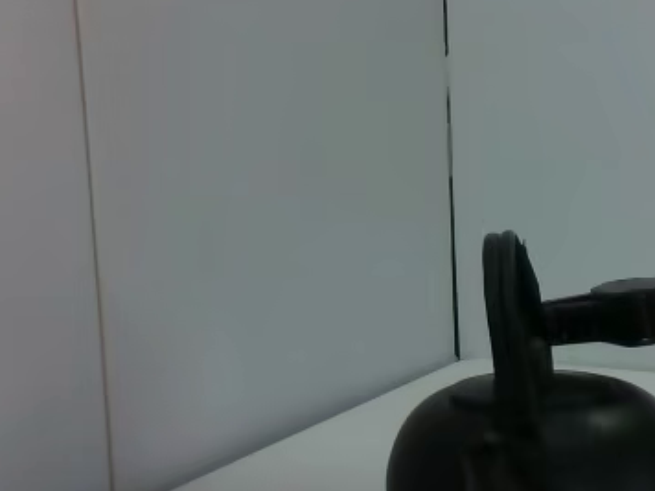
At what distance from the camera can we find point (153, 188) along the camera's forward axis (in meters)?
0.665

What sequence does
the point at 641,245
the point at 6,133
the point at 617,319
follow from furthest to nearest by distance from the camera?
the point at 641,245, the point at 6,133, the point at 617,319

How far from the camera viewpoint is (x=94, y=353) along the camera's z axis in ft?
2.079

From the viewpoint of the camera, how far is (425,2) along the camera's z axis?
2.994 feet

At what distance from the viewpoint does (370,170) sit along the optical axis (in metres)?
0.854

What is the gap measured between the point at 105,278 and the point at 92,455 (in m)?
0.100

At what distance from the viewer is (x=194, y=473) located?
27.75 inches

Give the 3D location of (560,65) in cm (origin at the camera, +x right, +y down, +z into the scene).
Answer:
(18.6, -14.5, 89.6)

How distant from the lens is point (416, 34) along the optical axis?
2.953 feet

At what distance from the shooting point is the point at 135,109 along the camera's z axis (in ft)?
2.136

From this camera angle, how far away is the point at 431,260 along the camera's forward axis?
3.060 ft

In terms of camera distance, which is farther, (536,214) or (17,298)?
(536,214)

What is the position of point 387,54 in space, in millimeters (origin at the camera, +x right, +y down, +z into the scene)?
(46, -148, 865)

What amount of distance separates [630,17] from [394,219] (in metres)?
0.238

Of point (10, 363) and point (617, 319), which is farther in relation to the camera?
point (10, 363)

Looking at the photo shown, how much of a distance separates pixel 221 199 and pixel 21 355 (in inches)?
6.94

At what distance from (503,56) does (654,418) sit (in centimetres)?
52.0

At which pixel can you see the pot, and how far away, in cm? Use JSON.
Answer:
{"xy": [543, 490], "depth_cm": 42.3}
